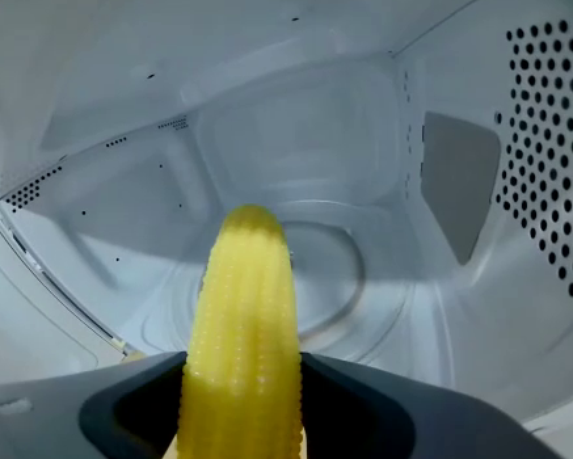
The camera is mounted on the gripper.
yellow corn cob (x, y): 241,377
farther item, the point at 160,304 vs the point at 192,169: The point at 192,169
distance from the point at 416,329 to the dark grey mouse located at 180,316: Not in the image
